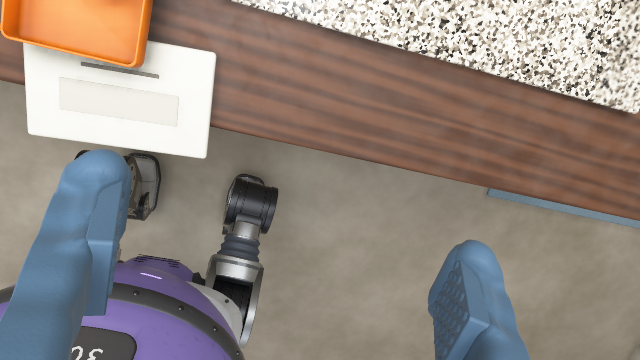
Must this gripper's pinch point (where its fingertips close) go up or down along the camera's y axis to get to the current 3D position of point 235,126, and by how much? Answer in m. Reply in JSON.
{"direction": "up", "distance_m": 0.089}

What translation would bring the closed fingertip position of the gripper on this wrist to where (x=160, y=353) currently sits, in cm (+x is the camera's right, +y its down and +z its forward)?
(-18.0, 18.7, 35.2)

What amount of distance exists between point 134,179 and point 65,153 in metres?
0.404

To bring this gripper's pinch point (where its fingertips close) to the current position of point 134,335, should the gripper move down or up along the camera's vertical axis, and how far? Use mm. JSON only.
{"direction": "down", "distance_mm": 166}

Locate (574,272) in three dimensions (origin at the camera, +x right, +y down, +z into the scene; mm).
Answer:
(1021, 371, 1655)

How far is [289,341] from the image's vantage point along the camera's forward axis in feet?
5.316

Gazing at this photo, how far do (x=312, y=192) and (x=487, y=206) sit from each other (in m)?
0.644

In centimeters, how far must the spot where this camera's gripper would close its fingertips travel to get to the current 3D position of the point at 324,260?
139.9

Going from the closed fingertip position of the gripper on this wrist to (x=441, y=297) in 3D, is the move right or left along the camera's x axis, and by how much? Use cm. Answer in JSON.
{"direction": "right", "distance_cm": 4.7}

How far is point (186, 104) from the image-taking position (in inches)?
20.67

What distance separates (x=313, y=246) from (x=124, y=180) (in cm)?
138.8

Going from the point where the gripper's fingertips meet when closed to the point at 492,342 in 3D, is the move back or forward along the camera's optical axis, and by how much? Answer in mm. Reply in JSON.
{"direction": "back", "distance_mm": 35}

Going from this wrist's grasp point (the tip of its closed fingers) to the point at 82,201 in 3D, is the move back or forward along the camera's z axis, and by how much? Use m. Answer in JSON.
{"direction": "back", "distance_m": 0.036}

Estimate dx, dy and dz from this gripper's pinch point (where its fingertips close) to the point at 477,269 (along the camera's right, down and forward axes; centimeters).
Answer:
(5.6, 0.9, -1.0)

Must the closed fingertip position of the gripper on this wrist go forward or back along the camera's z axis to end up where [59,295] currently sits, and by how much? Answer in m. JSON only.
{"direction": "back", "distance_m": 0.059}

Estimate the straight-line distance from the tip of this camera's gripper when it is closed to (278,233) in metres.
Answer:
1.329

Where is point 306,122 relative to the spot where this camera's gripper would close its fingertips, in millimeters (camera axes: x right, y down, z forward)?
(-10, -96, 426)

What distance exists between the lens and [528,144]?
0.610m

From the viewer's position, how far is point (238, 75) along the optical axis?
529 millimetres

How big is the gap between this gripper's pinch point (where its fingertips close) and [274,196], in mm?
895
